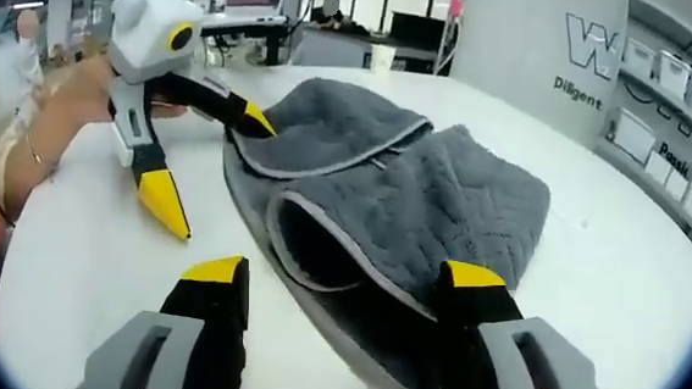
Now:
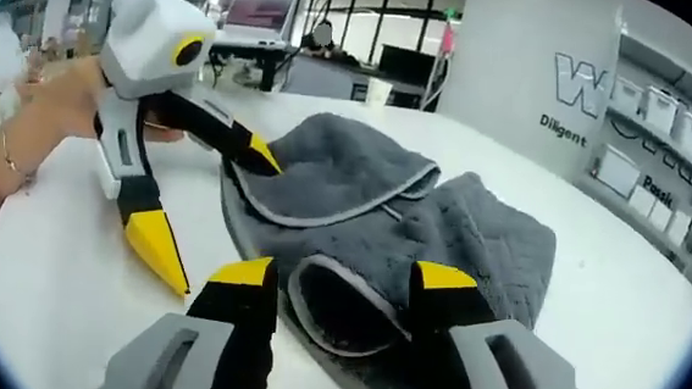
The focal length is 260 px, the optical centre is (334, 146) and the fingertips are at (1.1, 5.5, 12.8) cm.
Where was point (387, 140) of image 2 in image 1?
[382, 101]
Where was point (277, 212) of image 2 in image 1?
[269, 167]
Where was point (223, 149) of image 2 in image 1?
[224, 118]
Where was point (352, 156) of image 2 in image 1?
[340, 116]
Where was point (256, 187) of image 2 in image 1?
[252, 148]
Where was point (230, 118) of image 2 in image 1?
[226, 90]
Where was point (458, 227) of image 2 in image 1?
[433, 174]
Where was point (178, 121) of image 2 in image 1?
[181, 98]
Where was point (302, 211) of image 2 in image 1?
[292, 166]
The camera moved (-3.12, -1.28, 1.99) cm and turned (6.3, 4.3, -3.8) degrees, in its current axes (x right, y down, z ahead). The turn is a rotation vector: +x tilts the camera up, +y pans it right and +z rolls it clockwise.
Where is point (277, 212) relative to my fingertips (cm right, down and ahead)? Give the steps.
Match in image 1: (269, 167)
Lens distortion: small
Without the rotation = (269, 167) rotated by (-6.3, -4.3, 3.8) degrees = (244, 192)
Disparity in x = 244 − 277 = -33 px
Pixels from centre = 244 − 334 = -90 px
Depth = (focal length × move right − pixels from centre × move ahead) / disparity = (260 × (-3.12) − (-90) × 1.99) / (-33) = (-811.2 − (-179.1)) / (-33) = -632.1 / (-33) = 19.2 cm
Right of the camera ≈ -4.4 cm
Down from the camera ≈ 5.2 cm
Offset = (right, down, depth) − fingertips = (-4.4, 5.2, 19.2) − (1.1, 5.5, 12.8) = (-5.5, -0.3, 6.4) cm
Would closing now pinch that exact spot? no
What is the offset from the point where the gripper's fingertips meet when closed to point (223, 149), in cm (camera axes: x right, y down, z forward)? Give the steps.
Match in image 1: (224, 118)
Lens distortion: too large to triangulate
Depth ≈ 22.4 cm
Right of the camera ≈ -10.2 cm
Down from the camera ≈ 0.3 cm
Offset = (right, down, depth) − fingertips = (-10.2, 0.3, 22.4) − (1.1, 5.5, 12.8) = (-11.3, -5.2, 9.6) cm
Would closing now pinch that exact spot? no
